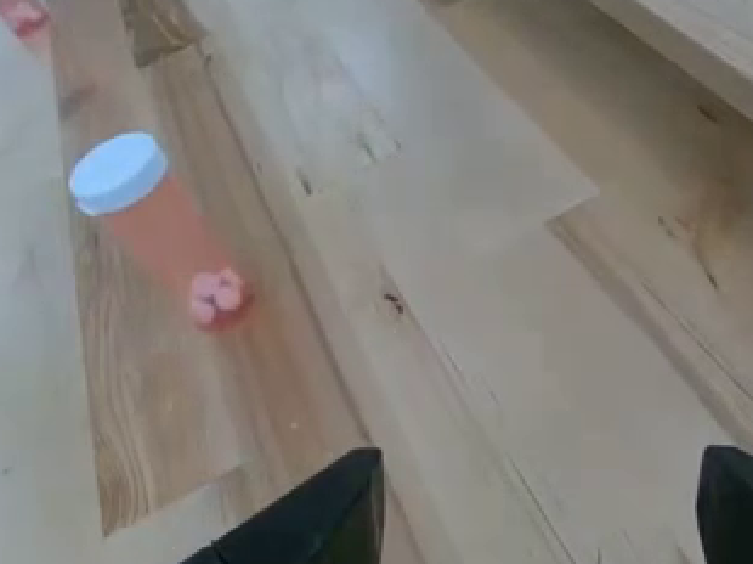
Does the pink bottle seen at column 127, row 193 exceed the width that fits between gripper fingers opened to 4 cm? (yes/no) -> no
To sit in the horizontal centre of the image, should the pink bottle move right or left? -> right
